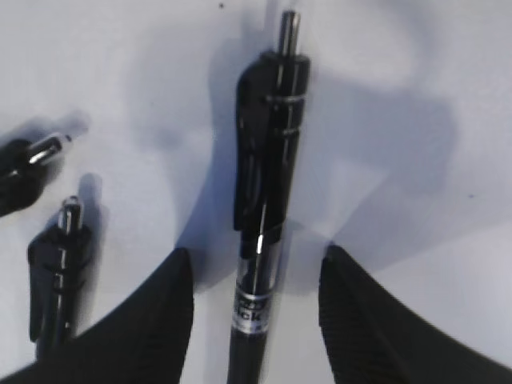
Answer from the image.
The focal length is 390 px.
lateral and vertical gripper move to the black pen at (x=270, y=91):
Right: 0.004 m / up: 0.055 m
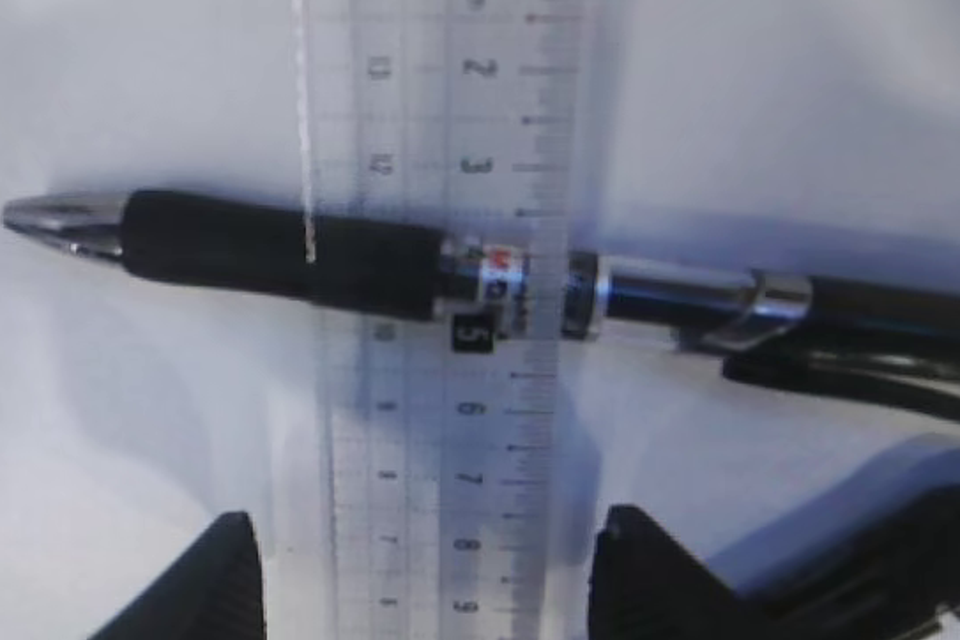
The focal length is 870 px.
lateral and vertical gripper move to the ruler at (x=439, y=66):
Right: 0.003 m / up: 0.061 m
